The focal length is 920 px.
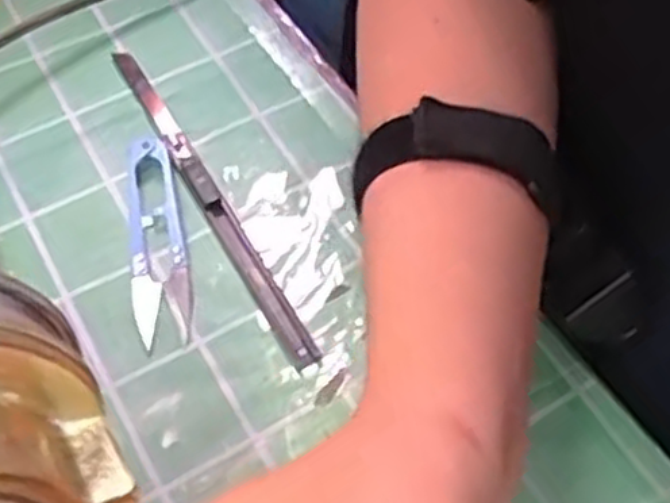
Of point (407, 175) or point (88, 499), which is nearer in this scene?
point (88, 499)

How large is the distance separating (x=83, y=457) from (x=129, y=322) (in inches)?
7.11

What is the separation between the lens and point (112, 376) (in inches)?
14.31

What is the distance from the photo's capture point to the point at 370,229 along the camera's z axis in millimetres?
302

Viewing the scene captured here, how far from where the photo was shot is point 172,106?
44.1 cm

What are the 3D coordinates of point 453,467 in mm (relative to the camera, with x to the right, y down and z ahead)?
(28, 51, 218)

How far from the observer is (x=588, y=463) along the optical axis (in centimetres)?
33.8

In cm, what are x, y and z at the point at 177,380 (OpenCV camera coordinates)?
(-6.2, 5.0, 36.3)

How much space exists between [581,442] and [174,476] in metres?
0.151

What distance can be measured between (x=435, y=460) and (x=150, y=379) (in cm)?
17.6

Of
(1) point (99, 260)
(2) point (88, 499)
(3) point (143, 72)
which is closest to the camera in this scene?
(2) point (88, 499)

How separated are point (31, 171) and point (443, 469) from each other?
27.5 centimetres

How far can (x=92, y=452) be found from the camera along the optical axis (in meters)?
0.201

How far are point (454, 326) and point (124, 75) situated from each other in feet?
0.871

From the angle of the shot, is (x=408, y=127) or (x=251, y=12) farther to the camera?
(x=251, y=12)

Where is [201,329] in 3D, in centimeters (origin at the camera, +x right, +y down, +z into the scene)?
(-5.4, 3.1, 37.4)

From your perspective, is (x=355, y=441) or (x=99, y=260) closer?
(x=355, y=441)

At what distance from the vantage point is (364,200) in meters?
0.308

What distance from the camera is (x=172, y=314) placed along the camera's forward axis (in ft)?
1.243

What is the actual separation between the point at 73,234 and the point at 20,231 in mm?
24

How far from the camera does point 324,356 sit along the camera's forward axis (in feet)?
1.188

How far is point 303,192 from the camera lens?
413 millimetres

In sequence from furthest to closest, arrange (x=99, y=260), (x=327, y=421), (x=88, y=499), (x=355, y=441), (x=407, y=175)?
(x=99, y=260) → (x=327, y=421) → (x=407, y=175) → (x=355, y=441) → (x=88, y=499)
